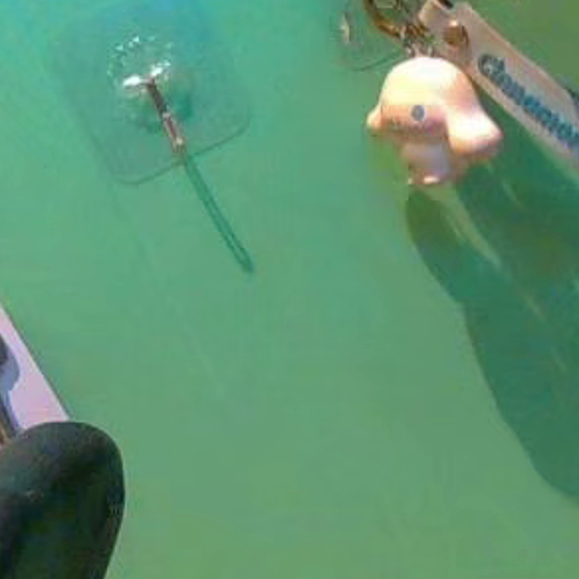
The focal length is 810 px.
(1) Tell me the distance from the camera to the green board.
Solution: 33.9 cm
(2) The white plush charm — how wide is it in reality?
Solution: 3.1 cm
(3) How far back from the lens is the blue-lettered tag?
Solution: 26.8 cm
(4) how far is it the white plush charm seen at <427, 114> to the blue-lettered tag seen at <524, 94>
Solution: 3.7 cm
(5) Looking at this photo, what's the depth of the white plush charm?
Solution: 25.9 cm
